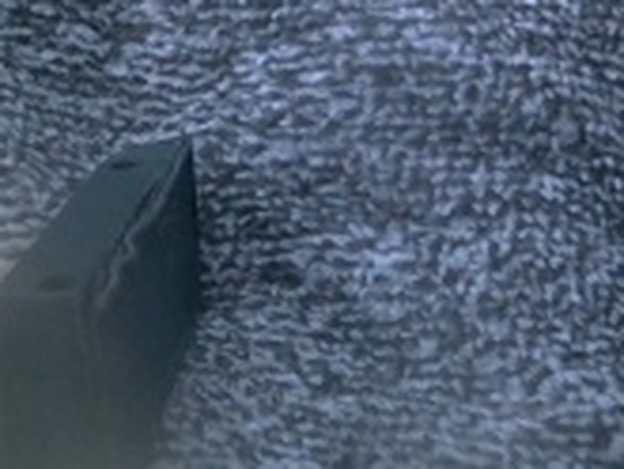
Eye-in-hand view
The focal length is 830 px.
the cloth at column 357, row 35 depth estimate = 3.8 inches
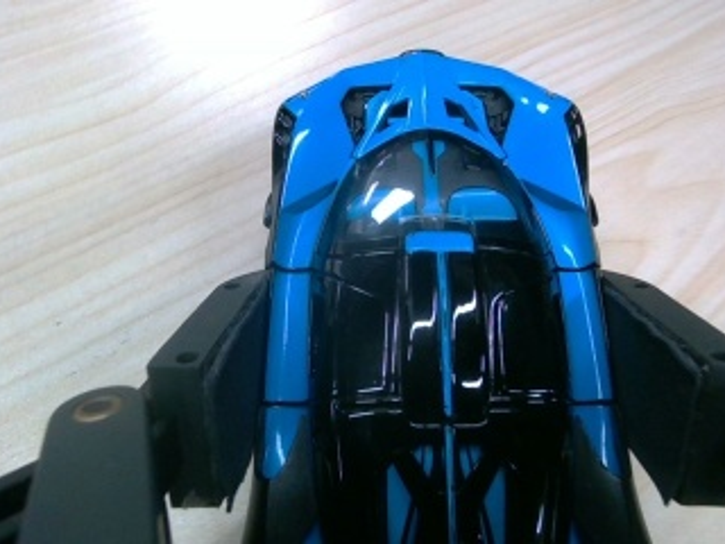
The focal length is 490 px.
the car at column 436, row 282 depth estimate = 3.2 inches
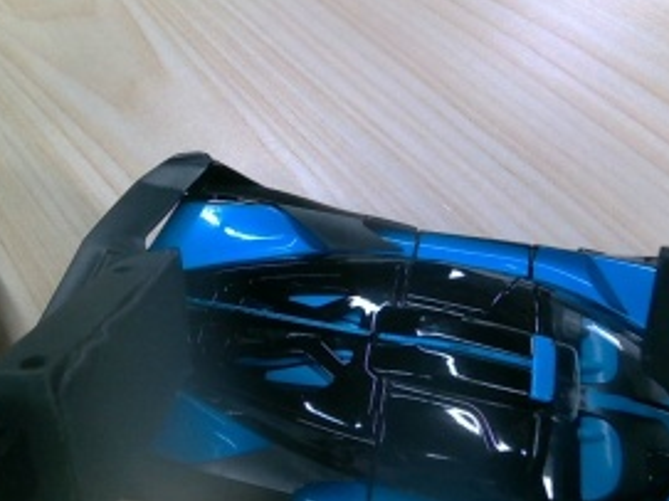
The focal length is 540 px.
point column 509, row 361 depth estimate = 3.5 inches
